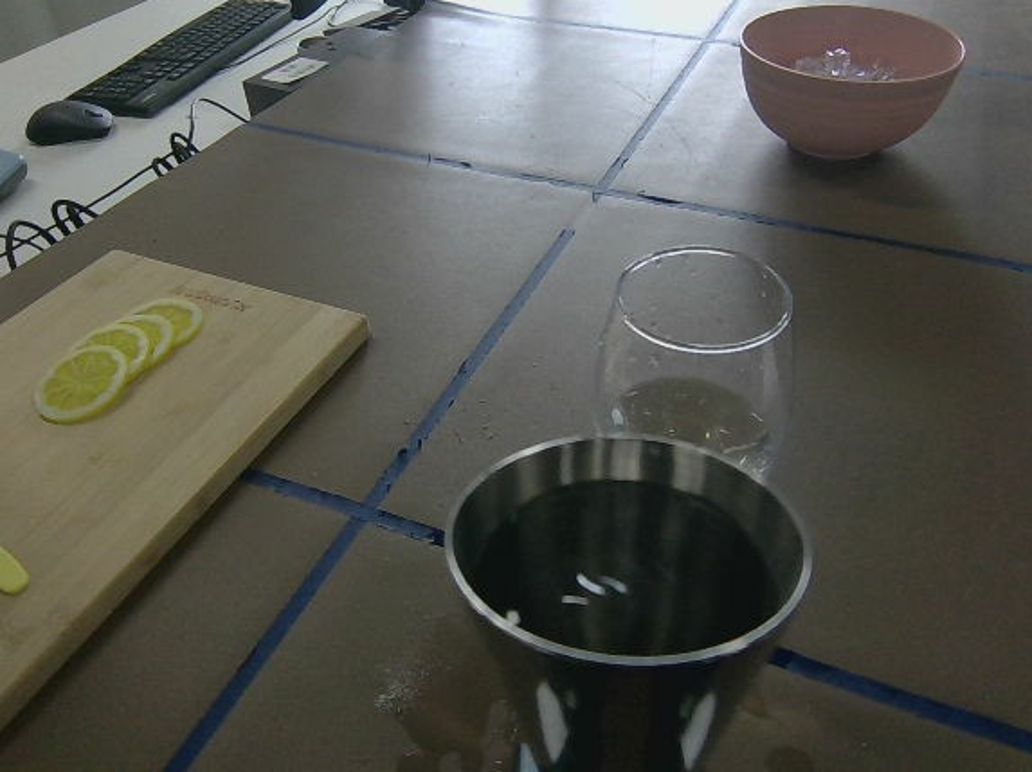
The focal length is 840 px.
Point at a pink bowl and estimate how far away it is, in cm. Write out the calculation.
Position in the image: (829, 116)
Endpoints: (744, 82), (951, 82)
Span in the image = 951 - 744 = 207 px
Actual span: about 17.2 cm
Depth = focal length * actual span / span in the image = 840 * 17.2 / 207 = 69.8 cm
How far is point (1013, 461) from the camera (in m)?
0.49
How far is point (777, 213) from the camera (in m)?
0.71
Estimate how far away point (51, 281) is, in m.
0.66
